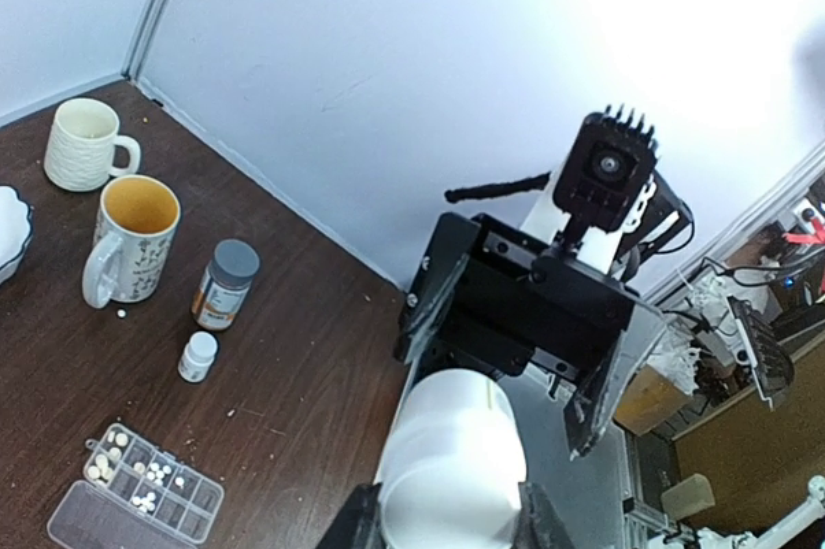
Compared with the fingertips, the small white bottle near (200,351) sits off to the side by 246 mm left.
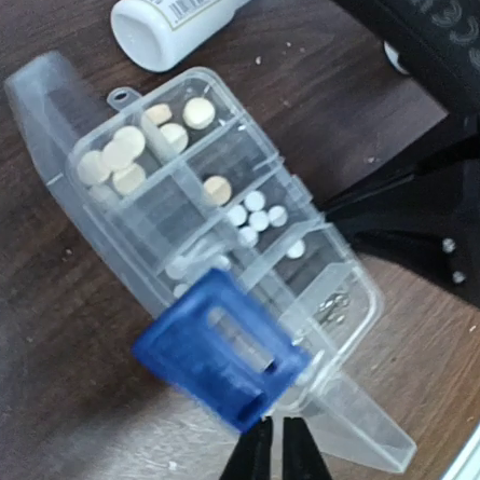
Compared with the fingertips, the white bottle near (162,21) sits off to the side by 40 mm left.
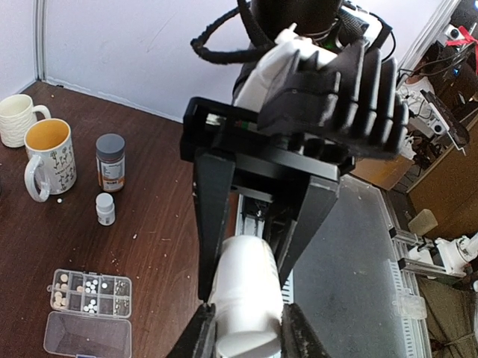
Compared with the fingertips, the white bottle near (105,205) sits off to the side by 231 mm left.
